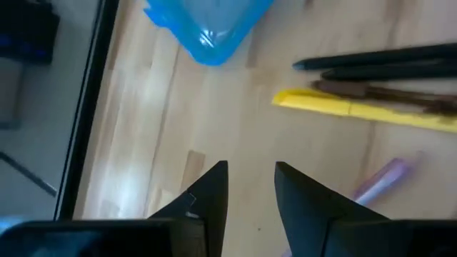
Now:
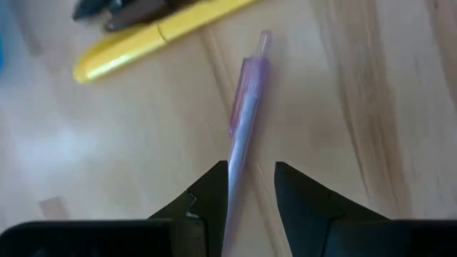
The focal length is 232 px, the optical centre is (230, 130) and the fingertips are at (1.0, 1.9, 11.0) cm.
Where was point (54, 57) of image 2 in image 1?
[260, 76]
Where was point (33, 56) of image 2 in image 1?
[247, 67]
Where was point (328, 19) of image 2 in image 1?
out of view
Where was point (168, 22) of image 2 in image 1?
[357, 106]
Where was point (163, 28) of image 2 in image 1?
[352, 107]
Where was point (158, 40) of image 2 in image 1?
[344, 111]
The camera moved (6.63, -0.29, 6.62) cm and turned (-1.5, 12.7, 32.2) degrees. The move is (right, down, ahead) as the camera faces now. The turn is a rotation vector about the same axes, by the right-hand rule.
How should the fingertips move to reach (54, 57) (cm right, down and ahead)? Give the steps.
Match in image 1: (260, 76)
Lens distortion: small
Without the rotation = (260, 76) rotated by (1.5, -12.7, -32.2) degrees = (175, 76)
Shift in x = 175 - 54 = 121 px
Pixels from centre = 175 - 230 = -55 px
Depth = (focal length * move right - pixels from centre * move ahead) / shift = (232 * 6.63 - (-55) * 6.62) / 121 = (1538.16 - (-364.1)) / 121 = 1902.26 / 121 = 15.7 cm
Right of the camera: about -12.1 cm
Down from the camera: about -5.0 cm
From the fingertips = (right, down, depth) - fingertips = (-12.1, -5.0, 15.7) - (1.0, 1.9, 11.0) = (-13.1, -6.9, 4.7) cm
If I closed now, would that point be between the fingertips? no
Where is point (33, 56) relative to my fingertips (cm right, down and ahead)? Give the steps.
Match in image 1: (247, 67)
Lens distortion: small
Without the rotation = (247, 67) rotated by (1.5, -12.7, -32.2) degrees = (159, 74)
Shift in x = 159 - 33 = 126 px
Pixels from centre = 159 - 230 = -71 px
Depth = (focal length * move right - pixels from centre * move ahead) / shift = (232 * 6.63 - (-71) * 6.62) / 126 = (1538.16 - (-470.02)) / 126 = 2008.18 / 126 = 15.9 cm
Right of the camera: about -13.7 cm
Down from the camera: about -5.2 cm
From the fingertips = (right, down, depth) - fingertips = (-13.7, -5.2, 15.9) - (1.0, 1.9, 11.0) = (-14.7, -7.1, 4.9) cm
If I closed now, would that point be between the fingertips? no
